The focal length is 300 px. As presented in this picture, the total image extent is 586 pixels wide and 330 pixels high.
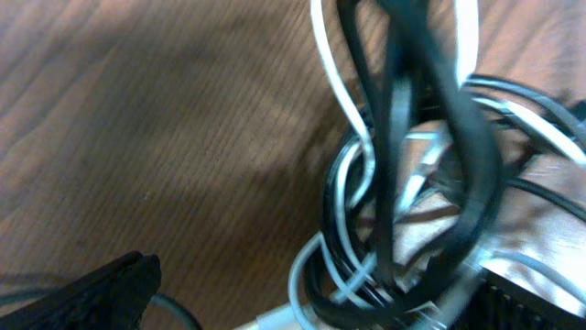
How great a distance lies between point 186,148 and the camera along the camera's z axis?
141 millimetres

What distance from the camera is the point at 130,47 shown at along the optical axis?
147 mm

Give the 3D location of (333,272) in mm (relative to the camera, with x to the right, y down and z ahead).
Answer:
(15, 42, 118)

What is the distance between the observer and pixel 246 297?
13.4 cm

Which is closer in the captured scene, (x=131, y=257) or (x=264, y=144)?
(x=131, y=257)

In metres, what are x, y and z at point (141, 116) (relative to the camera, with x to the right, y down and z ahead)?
(-0.075, -0.024, 0.144)

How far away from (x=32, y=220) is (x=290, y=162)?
127mm

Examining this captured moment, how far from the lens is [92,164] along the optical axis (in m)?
0.142

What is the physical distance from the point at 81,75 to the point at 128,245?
8.7cm

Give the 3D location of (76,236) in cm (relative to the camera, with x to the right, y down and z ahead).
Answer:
(-10.4, 3.3, 14.0)

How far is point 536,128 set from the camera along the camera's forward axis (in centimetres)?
10.6

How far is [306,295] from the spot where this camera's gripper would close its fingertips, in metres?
0.042

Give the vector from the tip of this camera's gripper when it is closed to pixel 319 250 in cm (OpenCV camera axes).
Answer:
(1.1, 0.2, 3.1)

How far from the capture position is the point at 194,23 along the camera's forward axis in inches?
5.77

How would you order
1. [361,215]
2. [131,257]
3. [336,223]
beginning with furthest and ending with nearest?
[361,215] → [336,223] → [131,257]

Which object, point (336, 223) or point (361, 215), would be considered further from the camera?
point (361, 215)

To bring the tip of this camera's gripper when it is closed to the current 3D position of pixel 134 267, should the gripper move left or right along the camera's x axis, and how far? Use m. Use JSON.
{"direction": "left", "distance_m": 0.045}

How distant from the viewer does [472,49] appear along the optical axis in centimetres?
13.9

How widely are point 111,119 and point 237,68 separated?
67 mm

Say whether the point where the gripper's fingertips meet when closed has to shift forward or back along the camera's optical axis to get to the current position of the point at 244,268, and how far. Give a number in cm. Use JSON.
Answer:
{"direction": "forward", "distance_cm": 4.0}

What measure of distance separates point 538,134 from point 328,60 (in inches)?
3.51

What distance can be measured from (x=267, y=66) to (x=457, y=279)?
116mm

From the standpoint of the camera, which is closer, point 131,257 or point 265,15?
point 131,257

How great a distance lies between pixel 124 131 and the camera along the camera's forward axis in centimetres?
14.3

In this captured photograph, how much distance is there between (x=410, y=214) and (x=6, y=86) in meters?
0.207

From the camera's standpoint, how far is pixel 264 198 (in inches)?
5.42

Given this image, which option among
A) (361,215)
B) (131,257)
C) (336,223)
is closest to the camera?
(131,257)
